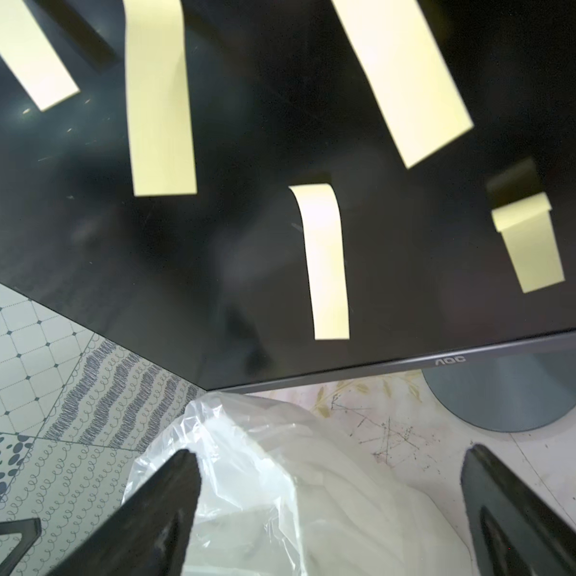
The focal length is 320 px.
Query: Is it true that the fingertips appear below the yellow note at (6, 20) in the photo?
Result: yes
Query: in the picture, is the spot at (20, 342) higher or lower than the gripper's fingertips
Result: higher
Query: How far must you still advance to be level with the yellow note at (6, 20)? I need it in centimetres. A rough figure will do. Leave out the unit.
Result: 7
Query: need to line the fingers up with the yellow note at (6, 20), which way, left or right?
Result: left
